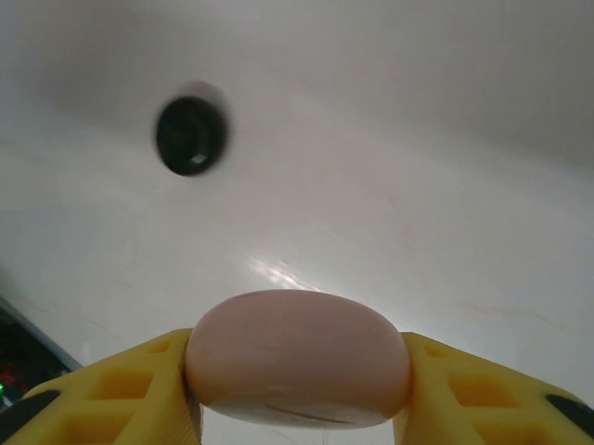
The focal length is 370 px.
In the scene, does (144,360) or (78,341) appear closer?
(144,360)

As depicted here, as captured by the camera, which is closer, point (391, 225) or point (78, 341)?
point (391, 225)

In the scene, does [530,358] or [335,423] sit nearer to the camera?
[335,423]

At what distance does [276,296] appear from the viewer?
0.071 metres

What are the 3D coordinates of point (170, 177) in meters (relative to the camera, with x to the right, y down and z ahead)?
(-0.087, -0.031, 0.252)

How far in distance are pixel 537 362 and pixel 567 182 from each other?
8.5cm

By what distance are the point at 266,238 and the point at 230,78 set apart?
0.327 feet

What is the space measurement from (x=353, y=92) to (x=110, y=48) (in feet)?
0.606

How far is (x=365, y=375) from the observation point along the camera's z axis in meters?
0.065

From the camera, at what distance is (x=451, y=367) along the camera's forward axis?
2.85 inches

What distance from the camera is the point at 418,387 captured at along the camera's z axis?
2.82 inches

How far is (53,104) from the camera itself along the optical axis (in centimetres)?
29.5

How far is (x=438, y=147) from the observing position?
17.6cm

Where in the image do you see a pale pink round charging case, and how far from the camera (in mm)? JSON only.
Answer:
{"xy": [297, 357], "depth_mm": 64}

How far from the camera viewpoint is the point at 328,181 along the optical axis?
0.665 ft

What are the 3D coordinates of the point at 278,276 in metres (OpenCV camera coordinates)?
(-0.010, 0.034, 0.226)

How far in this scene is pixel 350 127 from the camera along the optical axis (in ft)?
0.632

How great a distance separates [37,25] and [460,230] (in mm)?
347
